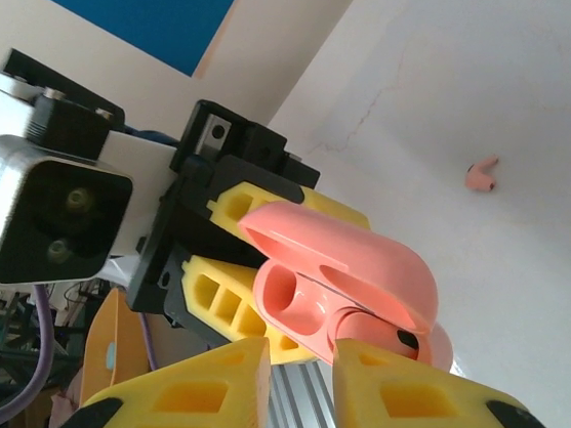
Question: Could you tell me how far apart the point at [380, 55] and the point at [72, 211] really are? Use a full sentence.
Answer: From the point at [380, 55] to the point at [72, 211] it is 43.4 centimeters.

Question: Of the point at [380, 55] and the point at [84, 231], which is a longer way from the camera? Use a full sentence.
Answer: Between the point at [380, 55] and the point at [84, 231], the one lying at greater depth is the point at [380, 55].

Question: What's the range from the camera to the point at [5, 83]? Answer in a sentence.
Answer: The distance from the camera to the point at [5, 83] comes out to 13.8 centimeters.

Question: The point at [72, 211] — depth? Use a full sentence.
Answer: The camera sees the point at [72, 211] at a depth of 13.2 centimeters.

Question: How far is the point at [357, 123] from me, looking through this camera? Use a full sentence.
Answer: In camera coordinates, the point at [357, 123] has a depth of 47.1 centimeters.

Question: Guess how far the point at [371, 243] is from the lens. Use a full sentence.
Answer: Measured from the camera, the point at [371, 243] is 9.1 centimeters away.

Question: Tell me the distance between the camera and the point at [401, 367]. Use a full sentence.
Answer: In this image, the depth of the point at [401, 367] is roughly 7.4 centimeters.

